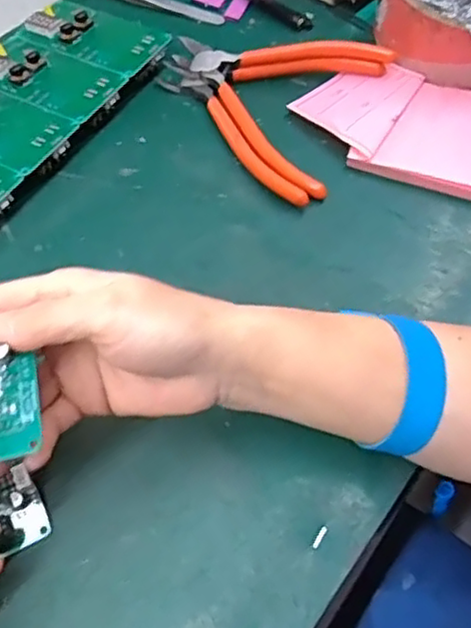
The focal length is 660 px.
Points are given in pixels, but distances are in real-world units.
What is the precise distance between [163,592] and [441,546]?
0.255 meters

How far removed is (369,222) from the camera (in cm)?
38.8

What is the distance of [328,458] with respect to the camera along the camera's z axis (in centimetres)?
32.1

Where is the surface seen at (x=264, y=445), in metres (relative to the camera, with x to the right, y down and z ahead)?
(0.014, 0.063, 0.326)

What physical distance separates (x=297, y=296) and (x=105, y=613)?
6.96 inches

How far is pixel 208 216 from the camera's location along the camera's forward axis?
1.280ft

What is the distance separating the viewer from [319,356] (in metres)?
0.280

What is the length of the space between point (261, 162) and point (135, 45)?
0.419 ft

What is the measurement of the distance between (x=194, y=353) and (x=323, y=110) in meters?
0.227

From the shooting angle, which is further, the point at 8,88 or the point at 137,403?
the point at 8,88

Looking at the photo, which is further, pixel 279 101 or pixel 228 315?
pixel 279 101

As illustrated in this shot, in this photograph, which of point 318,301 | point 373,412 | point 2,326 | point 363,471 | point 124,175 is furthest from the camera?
point 124,175

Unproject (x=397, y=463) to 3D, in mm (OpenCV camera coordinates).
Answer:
(76, 69, 314)

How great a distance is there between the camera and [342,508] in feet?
1.027

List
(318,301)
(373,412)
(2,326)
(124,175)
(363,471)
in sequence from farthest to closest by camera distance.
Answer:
(124,175)
(318,301)
(363,471)
(373,412)
(2,326)

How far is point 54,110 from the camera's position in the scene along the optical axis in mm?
406

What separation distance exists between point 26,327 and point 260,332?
9.3cm

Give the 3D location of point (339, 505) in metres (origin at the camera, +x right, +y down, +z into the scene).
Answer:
(0.048, 0.087, 0.314)

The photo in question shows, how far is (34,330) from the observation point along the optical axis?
25.3 cm

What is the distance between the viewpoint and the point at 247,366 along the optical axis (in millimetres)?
276

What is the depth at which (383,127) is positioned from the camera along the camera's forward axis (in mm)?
407

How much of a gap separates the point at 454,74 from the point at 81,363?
308 millimetres
